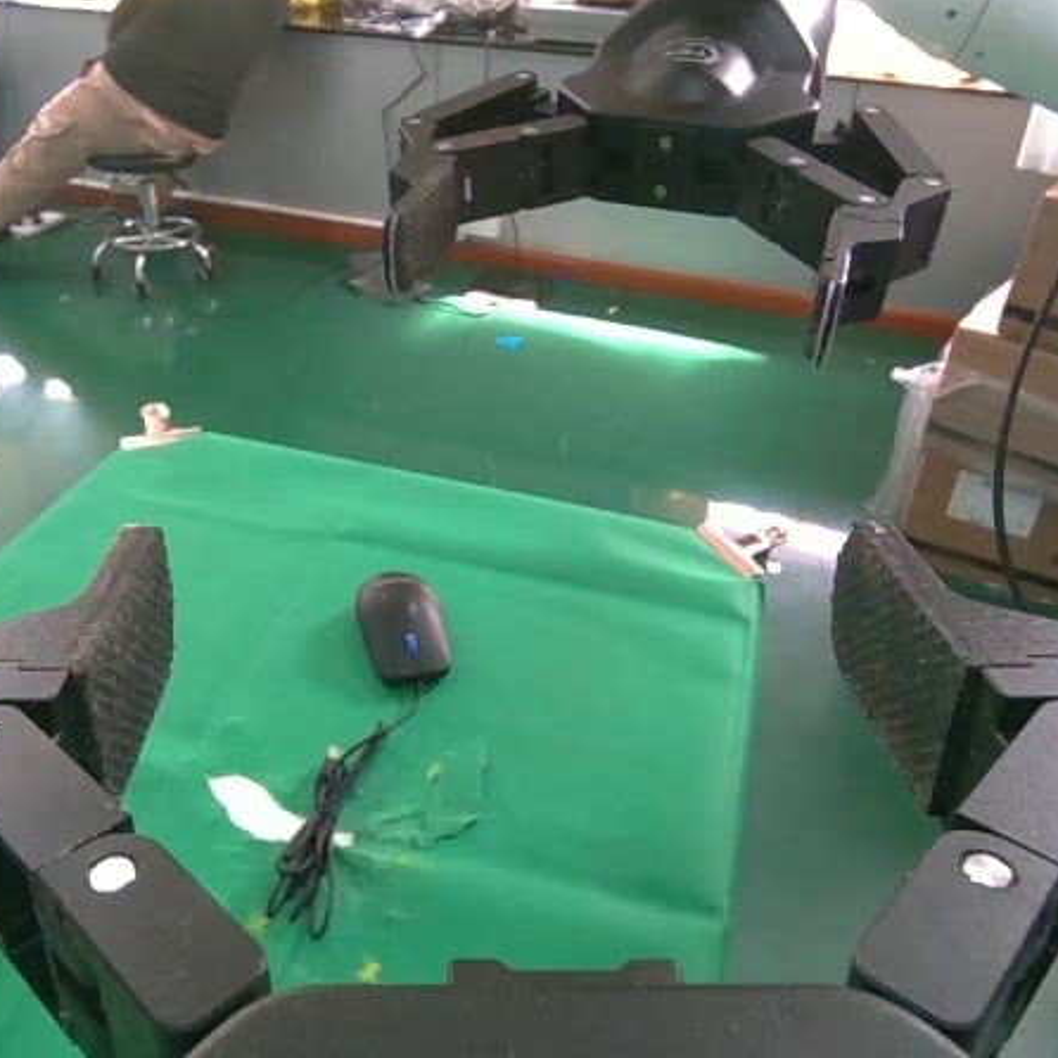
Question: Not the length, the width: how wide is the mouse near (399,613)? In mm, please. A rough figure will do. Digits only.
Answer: 57

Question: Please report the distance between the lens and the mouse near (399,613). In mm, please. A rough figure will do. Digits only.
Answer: 721

